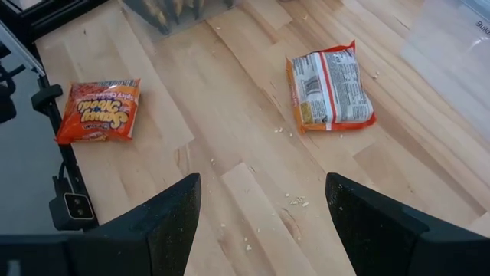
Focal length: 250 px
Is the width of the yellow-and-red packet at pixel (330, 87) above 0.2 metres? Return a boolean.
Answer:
False
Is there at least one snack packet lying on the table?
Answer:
Yes, there is.
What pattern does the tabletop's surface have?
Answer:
Wood grain in planks
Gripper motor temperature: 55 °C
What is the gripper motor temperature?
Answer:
55 °C
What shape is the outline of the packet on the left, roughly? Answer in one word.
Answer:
Rectangular
